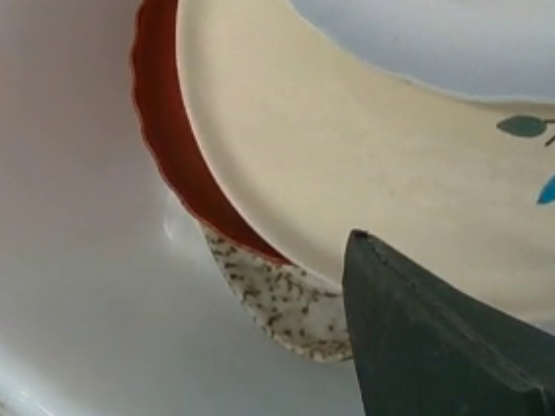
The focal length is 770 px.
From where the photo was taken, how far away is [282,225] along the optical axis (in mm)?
262

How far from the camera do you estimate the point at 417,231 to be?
252 mm

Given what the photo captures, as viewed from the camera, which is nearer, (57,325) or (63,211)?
(57,325)

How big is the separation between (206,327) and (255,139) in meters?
0.094

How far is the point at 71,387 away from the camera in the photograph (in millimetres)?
256

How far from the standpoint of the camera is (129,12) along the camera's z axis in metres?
0.345

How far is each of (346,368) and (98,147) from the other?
0.492 feet

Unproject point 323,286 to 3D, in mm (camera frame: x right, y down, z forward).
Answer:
(17, 31, 317)

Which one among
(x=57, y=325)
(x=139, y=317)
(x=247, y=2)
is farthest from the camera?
(x=139, y=317)

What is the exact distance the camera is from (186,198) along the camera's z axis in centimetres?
28.2

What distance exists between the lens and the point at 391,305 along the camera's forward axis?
0.403 ft

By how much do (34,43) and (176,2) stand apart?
0.069 meters

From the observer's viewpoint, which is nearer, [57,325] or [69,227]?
[57,325]

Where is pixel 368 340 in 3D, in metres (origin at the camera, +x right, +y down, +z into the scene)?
(0.015, 0.023, 0.137)

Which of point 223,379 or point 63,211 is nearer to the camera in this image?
point 223,379

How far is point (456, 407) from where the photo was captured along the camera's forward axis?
9.7 cm

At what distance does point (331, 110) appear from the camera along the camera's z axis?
0.263 meters

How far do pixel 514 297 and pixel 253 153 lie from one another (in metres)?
0.094

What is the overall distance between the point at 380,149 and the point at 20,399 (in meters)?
0.149

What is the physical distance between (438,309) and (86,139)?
268 millimetres

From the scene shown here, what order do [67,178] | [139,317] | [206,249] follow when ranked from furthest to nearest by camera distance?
[206,249]
[67,178]
[139,317]

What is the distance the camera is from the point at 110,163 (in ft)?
1.200

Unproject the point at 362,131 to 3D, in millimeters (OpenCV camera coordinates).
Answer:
(27, -26, 259)
